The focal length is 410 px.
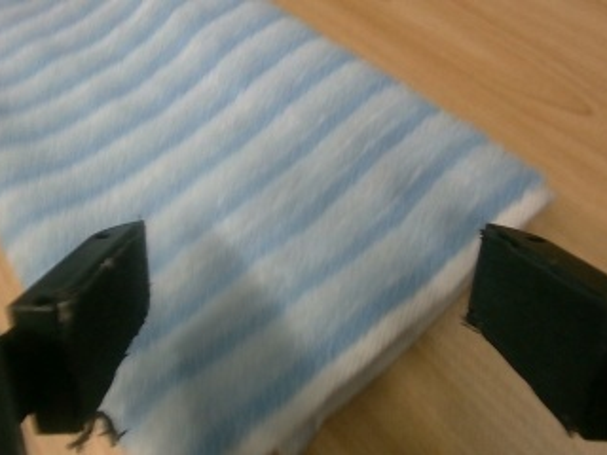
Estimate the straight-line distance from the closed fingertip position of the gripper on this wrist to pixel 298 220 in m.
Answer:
0.028

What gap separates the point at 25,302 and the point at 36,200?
0.117 metres

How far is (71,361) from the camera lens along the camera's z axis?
2.47 inches

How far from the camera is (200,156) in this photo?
0.161 m

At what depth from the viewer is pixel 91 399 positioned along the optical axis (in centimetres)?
6.8

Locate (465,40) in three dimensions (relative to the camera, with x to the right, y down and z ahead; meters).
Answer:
(0.069, -0.080, 0.181)

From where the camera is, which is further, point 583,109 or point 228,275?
point 583,109

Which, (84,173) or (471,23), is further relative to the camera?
(471,23)

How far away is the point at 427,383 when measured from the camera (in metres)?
0.126

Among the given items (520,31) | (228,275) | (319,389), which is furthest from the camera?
(520,31)

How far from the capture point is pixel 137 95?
0.580 feet

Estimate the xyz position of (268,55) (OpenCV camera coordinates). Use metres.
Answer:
(-0.015, -0.074, 0.177)

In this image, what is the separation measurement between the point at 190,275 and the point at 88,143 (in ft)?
0.269

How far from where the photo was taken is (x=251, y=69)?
0.575 feet

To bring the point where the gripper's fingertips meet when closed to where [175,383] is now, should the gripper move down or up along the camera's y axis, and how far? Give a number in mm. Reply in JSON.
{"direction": "down", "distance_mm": 36}

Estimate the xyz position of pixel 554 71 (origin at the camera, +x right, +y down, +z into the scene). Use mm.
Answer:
(99, -62, 171)

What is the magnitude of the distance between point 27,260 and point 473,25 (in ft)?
0.672

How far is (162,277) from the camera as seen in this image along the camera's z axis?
13.4 cm

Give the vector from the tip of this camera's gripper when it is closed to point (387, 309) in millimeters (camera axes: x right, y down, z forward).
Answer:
(26, 19, 17)

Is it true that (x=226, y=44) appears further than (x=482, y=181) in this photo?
Yes

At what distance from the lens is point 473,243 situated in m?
0.120

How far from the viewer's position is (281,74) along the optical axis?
17.2 cm

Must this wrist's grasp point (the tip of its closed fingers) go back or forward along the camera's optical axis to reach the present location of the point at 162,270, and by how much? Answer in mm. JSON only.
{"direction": "forward", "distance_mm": 24}

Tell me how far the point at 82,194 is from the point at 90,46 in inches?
3.26

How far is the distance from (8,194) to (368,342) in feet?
0.494

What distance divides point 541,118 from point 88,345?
16.9 cm

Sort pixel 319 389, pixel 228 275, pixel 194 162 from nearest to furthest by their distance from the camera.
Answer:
pixel 319 389, pixel 228 275, pixel 194 162
